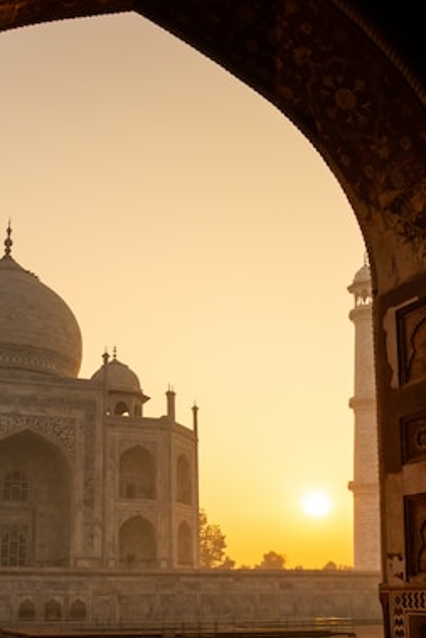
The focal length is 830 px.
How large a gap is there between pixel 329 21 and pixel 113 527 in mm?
24697

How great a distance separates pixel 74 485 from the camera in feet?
89.3

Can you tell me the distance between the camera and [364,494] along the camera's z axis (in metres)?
30.8

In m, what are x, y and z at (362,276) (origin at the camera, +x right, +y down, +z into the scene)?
(5.86, -1.62, 33.25)

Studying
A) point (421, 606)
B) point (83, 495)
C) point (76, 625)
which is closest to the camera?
point (421, 606)

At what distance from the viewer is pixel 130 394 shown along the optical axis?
3307 centimetres

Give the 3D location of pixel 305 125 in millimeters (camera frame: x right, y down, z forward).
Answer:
(536, -1124, 4982)

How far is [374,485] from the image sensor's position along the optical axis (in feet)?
100

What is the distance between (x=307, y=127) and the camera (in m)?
4.98

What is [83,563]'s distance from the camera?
86.1ft

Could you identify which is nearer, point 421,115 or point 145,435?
point 421,115

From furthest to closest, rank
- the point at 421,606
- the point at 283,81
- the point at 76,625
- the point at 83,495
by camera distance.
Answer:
the point at 83,495 > the point at 76,625 > the point at 283,81 > the point at 421,606

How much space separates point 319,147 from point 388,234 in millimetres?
676

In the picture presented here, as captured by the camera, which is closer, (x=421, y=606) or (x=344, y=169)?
(x=421, y=606)

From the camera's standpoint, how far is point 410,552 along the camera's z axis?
4.28 m

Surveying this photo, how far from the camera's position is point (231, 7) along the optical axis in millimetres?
4677

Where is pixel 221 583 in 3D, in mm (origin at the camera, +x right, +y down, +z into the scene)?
(225, 6813, 21093)

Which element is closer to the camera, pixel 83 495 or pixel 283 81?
pixel 283 81

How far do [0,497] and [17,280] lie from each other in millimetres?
9424

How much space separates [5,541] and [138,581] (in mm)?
9214

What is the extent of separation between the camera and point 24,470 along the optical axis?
2891 centimetres

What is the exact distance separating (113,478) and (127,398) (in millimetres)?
5572

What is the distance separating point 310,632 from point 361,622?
23.1ft
